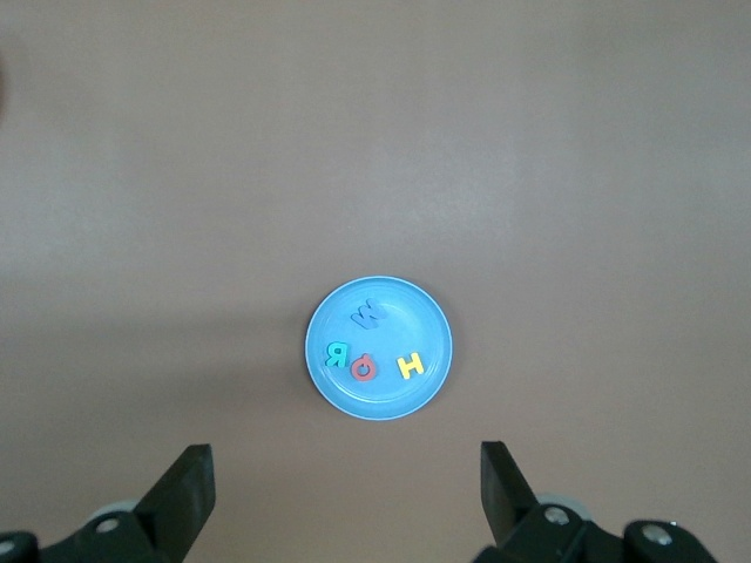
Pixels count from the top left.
Operator: How wide should I open the fingers to get around the blue plate?
(1) 318 mm (2) 514 mm (3) 122 mm (4) 197 mm
Robot: 4
Operator: Estimate how far from the lens the blue plate is.
(1) 191 mm (2) 345 mm (3) 1122 mm (4) 622 mm
Robot: 4
